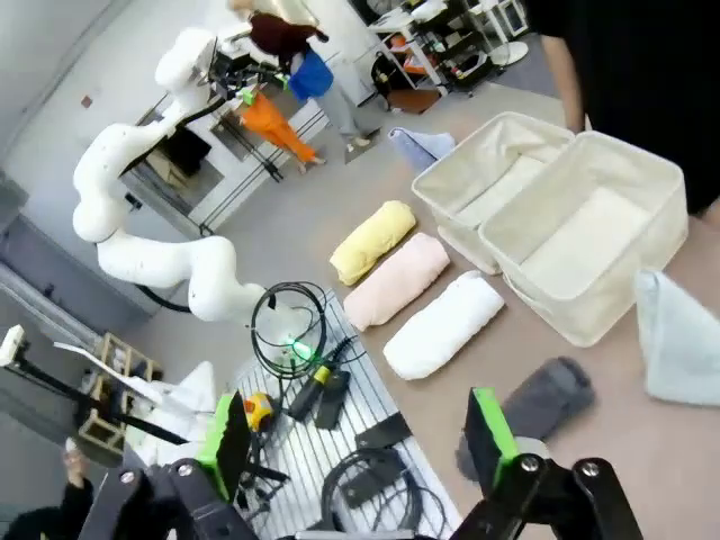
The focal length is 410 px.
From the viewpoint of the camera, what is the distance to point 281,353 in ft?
3.51

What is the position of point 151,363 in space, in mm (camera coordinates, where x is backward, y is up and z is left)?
(-3368, -783, 1912)

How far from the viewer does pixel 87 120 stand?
3.31m

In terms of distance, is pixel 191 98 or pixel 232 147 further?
pixel 232 147

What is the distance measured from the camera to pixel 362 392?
945mm

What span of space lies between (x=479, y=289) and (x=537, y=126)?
0.37m

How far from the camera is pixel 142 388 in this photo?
0.96 meters

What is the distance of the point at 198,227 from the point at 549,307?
435.0 cm

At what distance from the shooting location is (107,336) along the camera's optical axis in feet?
10.98

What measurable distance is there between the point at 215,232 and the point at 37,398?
107.05 inches

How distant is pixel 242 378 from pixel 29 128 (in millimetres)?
4036

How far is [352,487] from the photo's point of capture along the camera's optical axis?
30.66 inches

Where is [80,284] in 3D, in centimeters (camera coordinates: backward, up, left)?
(-390.4, -6.5, 317.6)

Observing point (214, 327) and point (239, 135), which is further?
point (239, 135)

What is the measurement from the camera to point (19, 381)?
7.120ft

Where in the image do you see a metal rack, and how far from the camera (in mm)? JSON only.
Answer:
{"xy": [338, 449], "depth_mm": 877}

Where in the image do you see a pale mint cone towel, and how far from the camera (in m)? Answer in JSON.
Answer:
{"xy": [680, 338], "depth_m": 0.342}

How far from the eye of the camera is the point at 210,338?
10.218 feet

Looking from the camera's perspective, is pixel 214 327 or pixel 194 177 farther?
pixel 194 177

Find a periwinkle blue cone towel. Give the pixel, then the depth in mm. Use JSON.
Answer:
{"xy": [422, 144], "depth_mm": 930}
